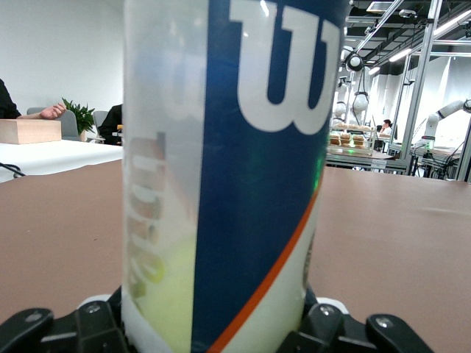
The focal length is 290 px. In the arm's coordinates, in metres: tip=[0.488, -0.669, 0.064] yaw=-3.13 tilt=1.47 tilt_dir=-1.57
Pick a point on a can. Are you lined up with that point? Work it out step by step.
Can: at (229, 79)
Where the gripper would land if lowered vertically: below the image
Error right in the image ≈ 0.001 m
Error up in the image ≈ -0.078 m, after correcting for the viewing angle (in raw pixels, the point is above the landing spot)
Image right, in the arm's axes = (cos(yaw), sin(yaw)) = (cos(-3.13), sin(-3.13)) = (-1.000, -0.012)
Image up, in the arm's axes = (-sin(yaw), cos(yaw)) = (0.012, -1.000)
Move = error right × image right + error up × image up = 0.001 × (-1.000, -0.012) + (-0.078) × (0.012, -1.000) = (-0.002, 0.078) m
Goal = tip + move = (0.488, -0.669) + (-0.002, 0.078) = (0.486, -0.591) m
Length of the move = √((-0.002)² + 0.078²) = 0.078 m
Lined up (within 0.02 m)? 0.078 ≥ 0.02, so no
